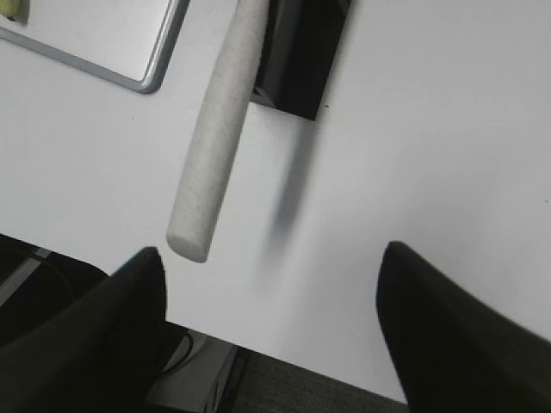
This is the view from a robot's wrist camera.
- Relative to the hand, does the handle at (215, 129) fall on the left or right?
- left
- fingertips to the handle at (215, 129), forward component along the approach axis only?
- about 7.2 centimeters
